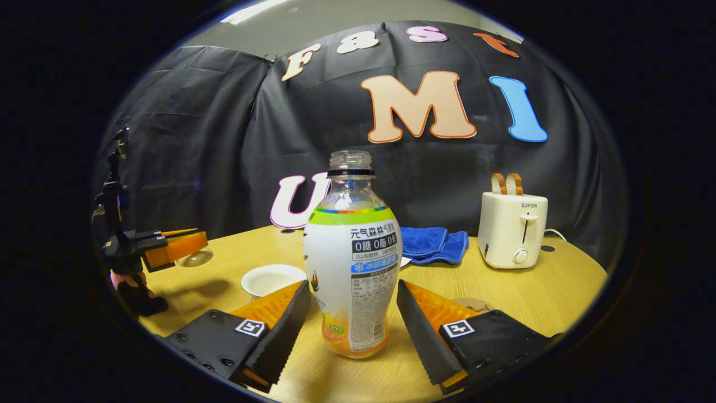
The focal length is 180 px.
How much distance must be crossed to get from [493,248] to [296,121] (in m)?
1.03

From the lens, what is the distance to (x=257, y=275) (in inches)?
8.46

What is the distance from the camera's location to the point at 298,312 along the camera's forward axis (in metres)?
0.10

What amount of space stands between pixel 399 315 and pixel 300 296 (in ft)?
0.58

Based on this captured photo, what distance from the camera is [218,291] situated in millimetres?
227

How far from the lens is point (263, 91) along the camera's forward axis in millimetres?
816

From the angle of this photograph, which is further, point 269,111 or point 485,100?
point 269,111

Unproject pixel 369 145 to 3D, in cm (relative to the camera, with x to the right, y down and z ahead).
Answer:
(4.6, -27.2, 67.9)

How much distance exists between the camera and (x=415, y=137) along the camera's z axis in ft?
1.88

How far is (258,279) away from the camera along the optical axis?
20.7 centimetres

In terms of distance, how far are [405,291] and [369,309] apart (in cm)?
4.3

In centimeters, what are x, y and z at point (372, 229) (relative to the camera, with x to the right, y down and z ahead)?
(0.8, 1.4, 9.6)

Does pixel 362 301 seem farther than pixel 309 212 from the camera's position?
No

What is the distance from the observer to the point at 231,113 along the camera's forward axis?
708 mm

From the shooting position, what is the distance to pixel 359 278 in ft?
0.30

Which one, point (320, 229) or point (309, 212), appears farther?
point (309, 212)

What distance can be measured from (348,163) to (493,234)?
377 mm
